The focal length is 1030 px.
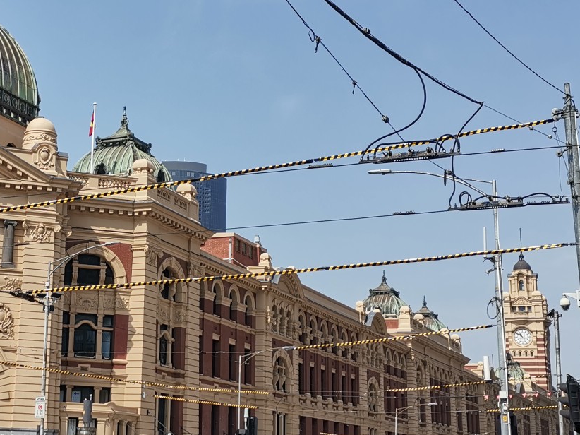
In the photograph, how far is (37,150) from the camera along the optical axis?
164ft

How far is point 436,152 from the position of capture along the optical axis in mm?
18090

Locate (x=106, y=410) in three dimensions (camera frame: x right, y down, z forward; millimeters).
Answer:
(-9003, 9480, 49725)

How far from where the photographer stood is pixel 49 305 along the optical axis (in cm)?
4160

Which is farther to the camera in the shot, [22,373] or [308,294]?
[308,294]

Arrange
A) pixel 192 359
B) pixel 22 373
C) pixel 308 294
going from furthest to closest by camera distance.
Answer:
pixel 308 294 > pixel 192 359 > pixel 22 373

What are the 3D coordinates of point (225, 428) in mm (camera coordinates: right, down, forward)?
(-3846, 12360, 60504)

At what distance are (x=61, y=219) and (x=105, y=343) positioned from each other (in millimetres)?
6746

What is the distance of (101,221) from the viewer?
52072 millimetres

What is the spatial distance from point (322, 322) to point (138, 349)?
90.4 ft

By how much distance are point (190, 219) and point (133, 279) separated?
289 inches

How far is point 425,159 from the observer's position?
1792cm

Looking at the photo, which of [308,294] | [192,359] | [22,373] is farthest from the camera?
[308,294]

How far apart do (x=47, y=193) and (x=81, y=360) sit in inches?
337

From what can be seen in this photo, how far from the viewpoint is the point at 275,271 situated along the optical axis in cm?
3449

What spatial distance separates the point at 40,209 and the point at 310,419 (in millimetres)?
30823

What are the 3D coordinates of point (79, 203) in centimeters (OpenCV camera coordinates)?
(-1049, -68, 5036)

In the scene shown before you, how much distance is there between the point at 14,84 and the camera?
56243 mm

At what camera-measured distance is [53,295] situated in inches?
1865

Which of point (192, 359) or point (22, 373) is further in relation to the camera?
point (192, 359)

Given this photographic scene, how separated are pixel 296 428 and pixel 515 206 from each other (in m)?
51.5

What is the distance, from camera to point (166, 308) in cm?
5451
